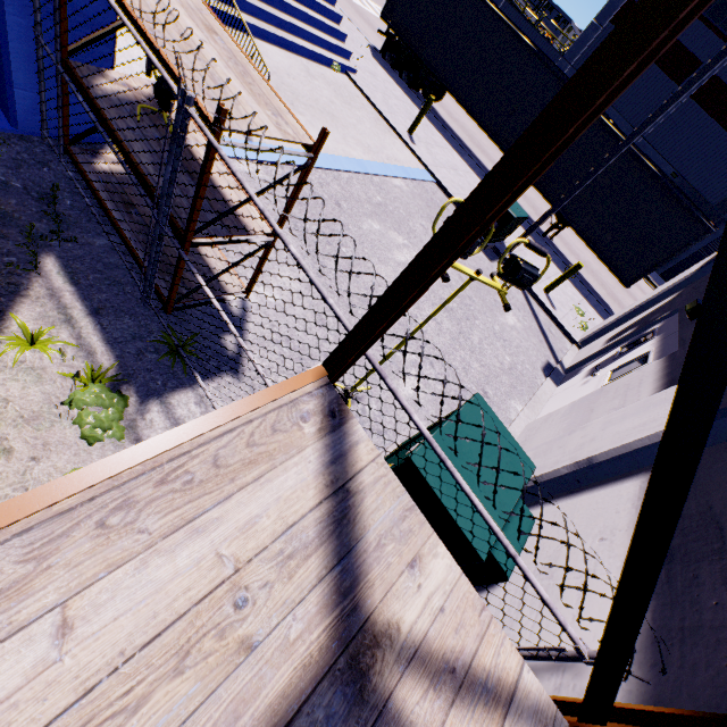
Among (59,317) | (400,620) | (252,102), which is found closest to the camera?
(400,620)

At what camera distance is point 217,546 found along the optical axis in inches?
44.6

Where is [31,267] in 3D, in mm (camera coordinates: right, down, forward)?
(-3172, -916, 3471)

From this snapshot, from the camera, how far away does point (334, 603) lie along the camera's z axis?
48.3 inches

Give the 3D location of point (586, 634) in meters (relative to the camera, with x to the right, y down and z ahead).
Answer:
(1.20, 1.45, 1.95)

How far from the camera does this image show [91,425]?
2951mm

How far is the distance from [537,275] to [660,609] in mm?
2369

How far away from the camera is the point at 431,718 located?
1.20 m

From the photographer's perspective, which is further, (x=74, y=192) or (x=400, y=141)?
(x=400, y=141)

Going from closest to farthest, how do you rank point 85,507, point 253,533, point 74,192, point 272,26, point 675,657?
point 85,507 → point 253,533 → point 675,657 → point 74,192 → point 272,26

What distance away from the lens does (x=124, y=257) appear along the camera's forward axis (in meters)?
3.92

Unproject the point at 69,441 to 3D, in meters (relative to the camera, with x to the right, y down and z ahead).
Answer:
(-2.36, 0.63, 2.92)

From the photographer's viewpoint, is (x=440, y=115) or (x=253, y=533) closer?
(x=253, y=533)

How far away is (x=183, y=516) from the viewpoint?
1126mm

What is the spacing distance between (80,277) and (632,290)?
24.9 m

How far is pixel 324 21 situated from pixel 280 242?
10575mm

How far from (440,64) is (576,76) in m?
18.3

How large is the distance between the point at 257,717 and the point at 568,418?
553cm

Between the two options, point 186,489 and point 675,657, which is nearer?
point 186,489

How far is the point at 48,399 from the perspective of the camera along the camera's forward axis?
2992 mm

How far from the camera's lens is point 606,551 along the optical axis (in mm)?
2410

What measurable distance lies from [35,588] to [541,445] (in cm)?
460

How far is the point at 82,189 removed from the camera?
13.1 feet
